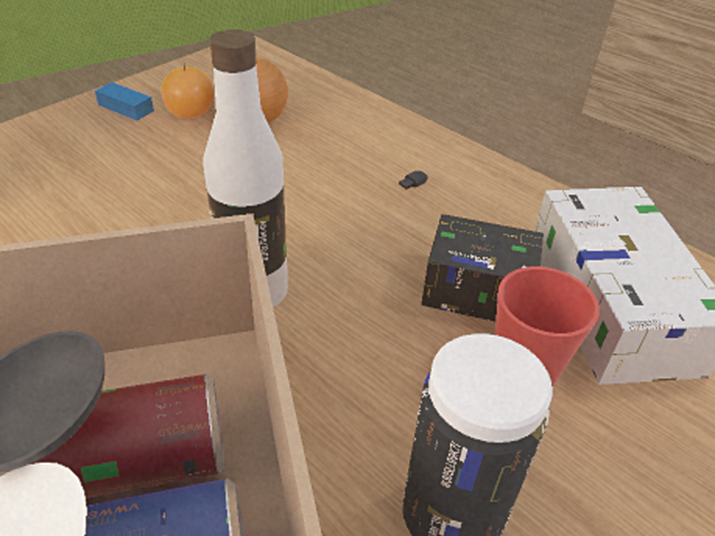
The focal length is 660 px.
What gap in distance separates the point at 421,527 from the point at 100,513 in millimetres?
187

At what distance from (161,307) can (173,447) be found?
134 millimetres

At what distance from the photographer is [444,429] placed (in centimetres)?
33.5

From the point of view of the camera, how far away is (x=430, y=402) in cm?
34.5

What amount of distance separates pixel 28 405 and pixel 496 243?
0.38 m

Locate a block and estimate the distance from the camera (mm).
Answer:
[125,100], 783 mm

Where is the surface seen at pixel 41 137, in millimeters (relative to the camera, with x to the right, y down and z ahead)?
(-373, -153, 753)

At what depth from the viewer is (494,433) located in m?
0.32

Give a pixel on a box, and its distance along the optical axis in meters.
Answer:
[475, 264], 0.542 meters

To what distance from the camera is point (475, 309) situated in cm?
56.4

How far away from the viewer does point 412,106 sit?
2601 mm

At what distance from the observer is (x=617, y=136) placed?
2488mm

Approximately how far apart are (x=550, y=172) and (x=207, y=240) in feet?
6.59

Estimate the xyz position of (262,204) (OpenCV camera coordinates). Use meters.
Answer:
(-0.072, -0.047, 0.490)

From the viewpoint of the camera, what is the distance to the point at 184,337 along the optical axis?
0.53m

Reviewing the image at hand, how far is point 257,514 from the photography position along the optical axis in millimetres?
428
